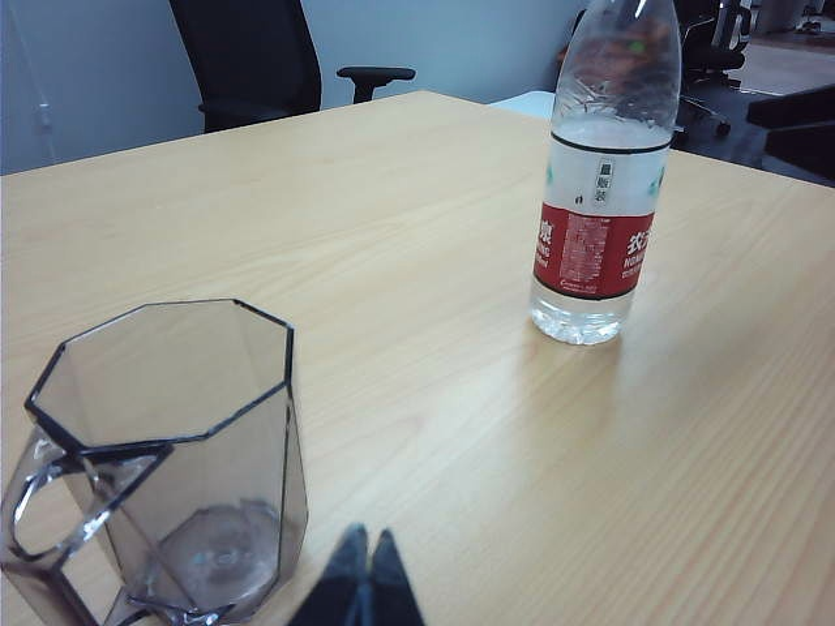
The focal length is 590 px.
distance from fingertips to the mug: 9.0 centimeters
